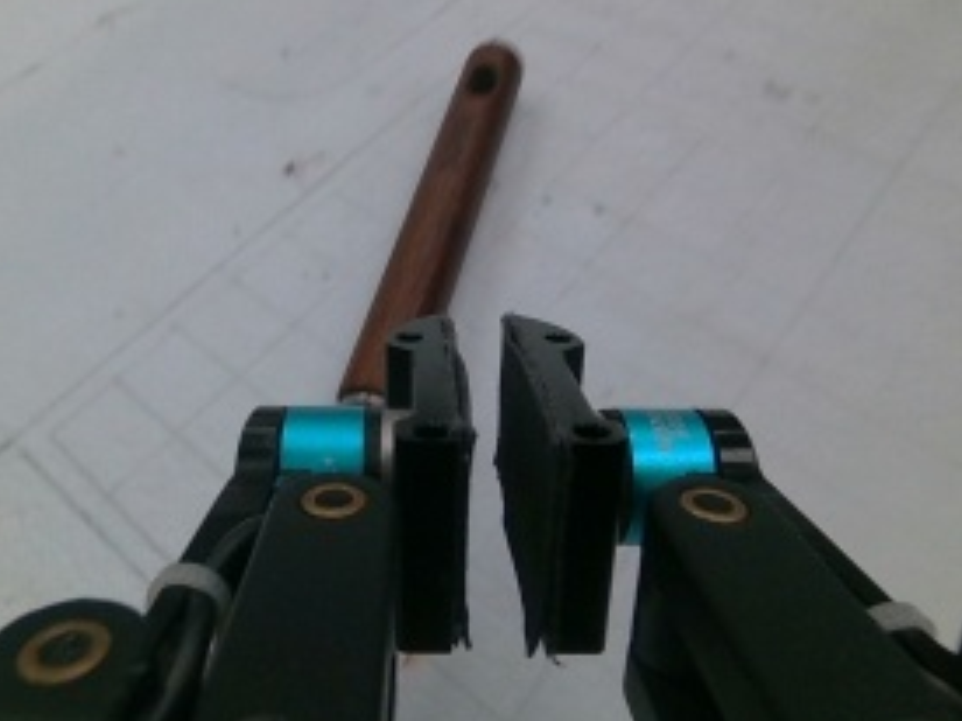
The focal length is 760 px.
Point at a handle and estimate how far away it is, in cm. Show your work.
Location: (432, 225)
Edge pixels: (405, 213), (467, 237)
Span in pixels = sqrt((467 - 405)^2 + (237 - 213)^2) = 66 px
Real span: about 1.7 cm
Distance = focal length * real span / span in pixels = 760 * 1.7 / 66 = 19.6 cm
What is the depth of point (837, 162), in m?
0.20
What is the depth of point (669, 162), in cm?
21.0
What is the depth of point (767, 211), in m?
0.20
